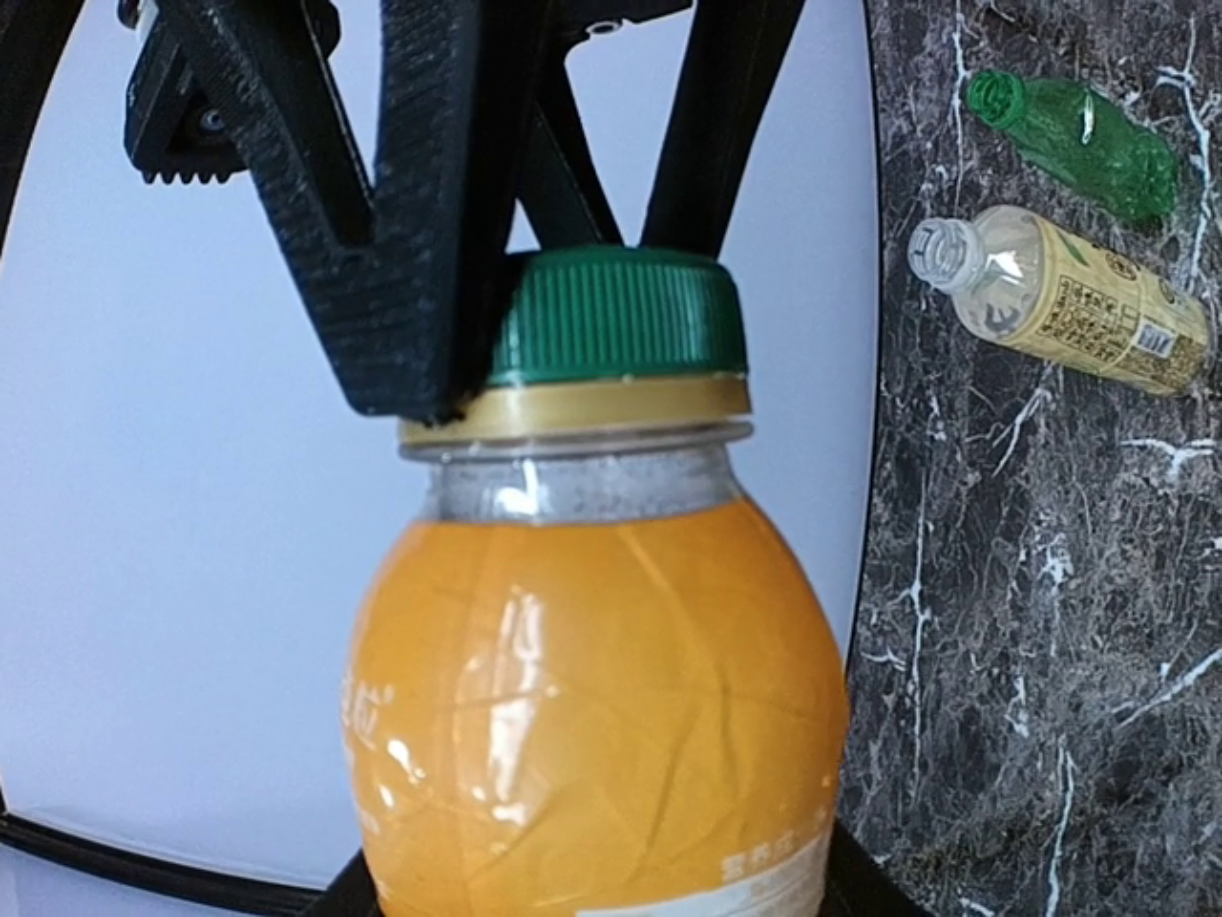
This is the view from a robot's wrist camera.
When pixel columns are numbered from the right, which object has the smaller column index, the white label located at <787, 889> or the orange bottle located at <596, 705>?
[A] the white label
[B] the orange bottle
=> A
Pushing the white label located at <787, 889> over toward the orange bottle located at <596, 705>: right or left, camera view?
[A] left
[B] right
=> A
